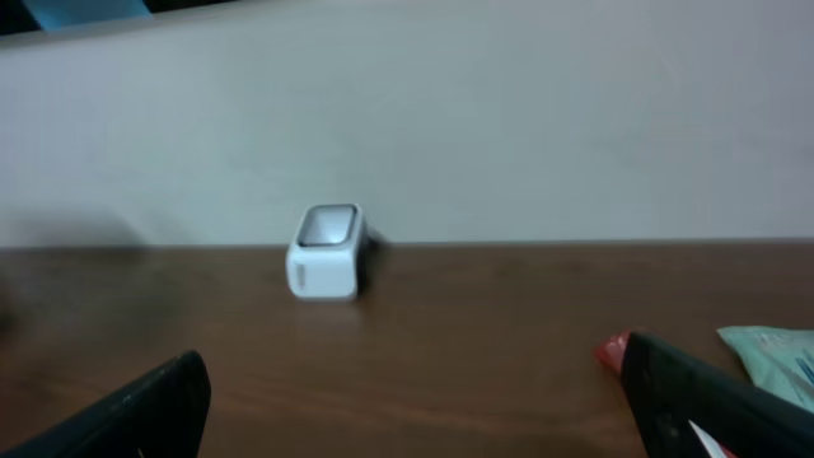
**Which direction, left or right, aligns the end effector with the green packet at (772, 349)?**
To reach the green packet at (772, 349), the hand has to go right.

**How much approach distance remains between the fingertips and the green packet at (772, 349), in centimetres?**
Along the gripper's pointing direction, the green packet at (772, 349) lies ahead of the fingertips by 21.1 centimetres.

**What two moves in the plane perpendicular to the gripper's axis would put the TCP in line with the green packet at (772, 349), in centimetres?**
In gripper coordinates, pointing the fingers straight at the green packet at (772, 349) calls for a shift of 32.0 centimetres to the right and 17.3 centimetres down.

